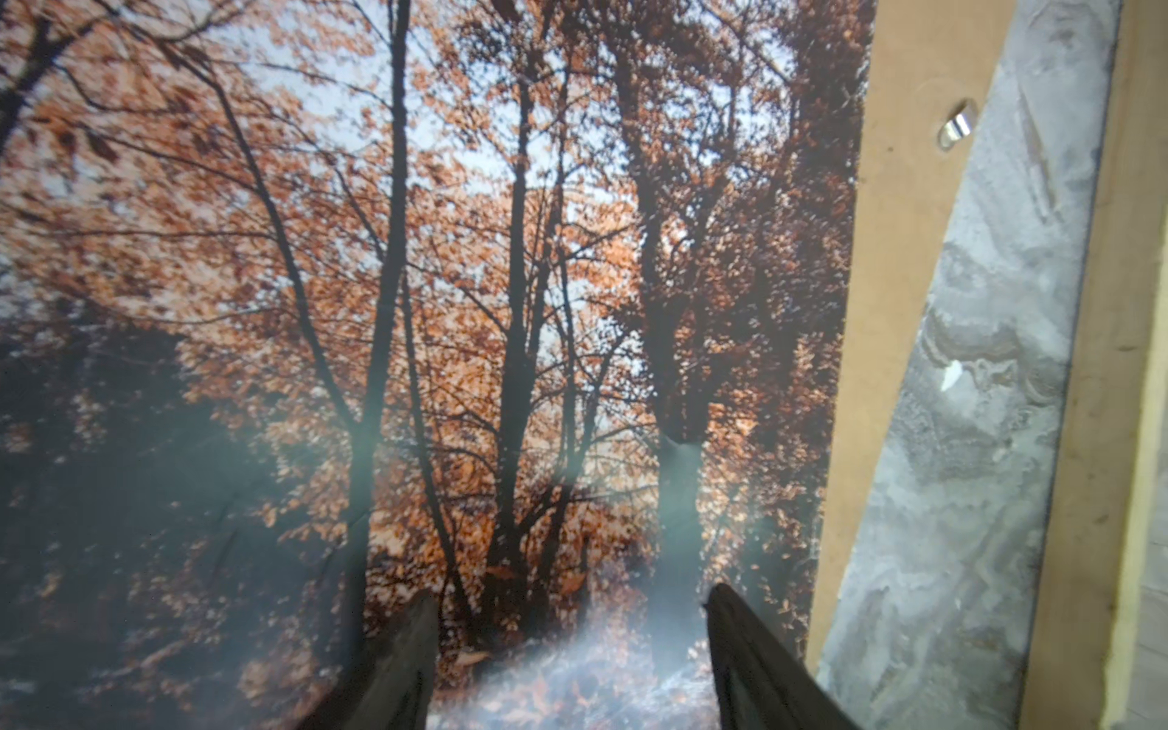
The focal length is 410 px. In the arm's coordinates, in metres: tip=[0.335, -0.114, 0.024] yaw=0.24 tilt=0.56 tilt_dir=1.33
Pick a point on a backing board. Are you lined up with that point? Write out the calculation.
Backing board: at (898, 253)
Where the gripper would land: (556, 587)
Error right in the picture ≈ 0.118 m
Error up in the picture ≈ 0.092 m
Picture right, in the arm's axes = (cos(yaw), sin(yaw)) = (cos(0.24), sin(0.24)) = (0.971, 0.238)
Picture up, in the arm's axes = (-sin(yaw), cos(yaw)) = (-0.238, 0.971)
Move = error right × picture right + error up × picture up = 0.118 × (0.971, 0.238) + 0.092 × (-0.238, 0.971) = (0.093, 0.117) m
New position = tip + move = (0.335, -0.114) + (0.093, 0.117) = (0.428, 0.003) m
Distance to move = √(0.093² + 0.117²) = 0.149 m
Lined up (within 0.02 m)? 0.149 ≥ 0.02, so no
